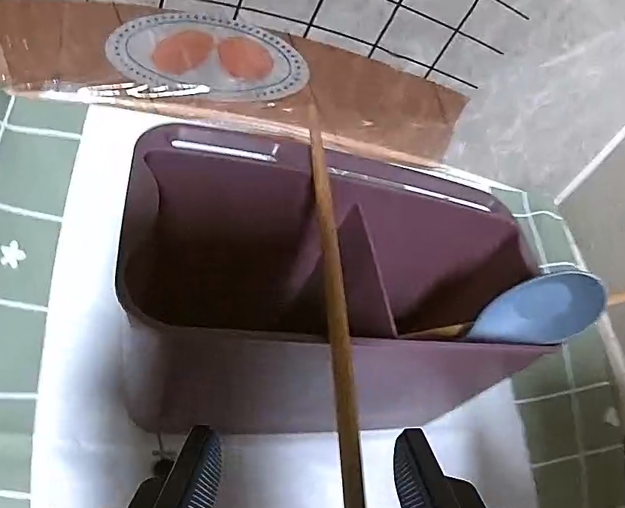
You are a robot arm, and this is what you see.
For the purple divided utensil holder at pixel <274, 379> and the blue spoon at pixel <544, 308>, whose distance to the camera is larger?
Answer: Out of the purple divided utensil holder at pixel <274, 379> and the blue spoon at pixel <544, 308>, the one further from the camera is the blue spoon.
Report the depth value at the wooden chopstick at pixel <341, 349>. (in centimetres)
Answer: The estimated depth of the wooden chopstick at pixel <341, 349> from the camera is 13.2 centimetres.
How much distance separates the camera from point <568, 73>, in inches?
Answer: The range from the camera to point <568, 73> is 10.7 inches.
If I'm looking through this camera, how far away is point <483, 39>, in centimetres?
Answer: Seen from the camera, point <483, 39> lies at a depth of 25.1 centimetres.
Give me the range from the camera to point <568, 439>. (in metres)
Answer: The estimated depth of point <568, 439> from the camera is 0.278 metres.
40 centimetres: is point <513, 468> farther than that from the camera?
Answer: Nope
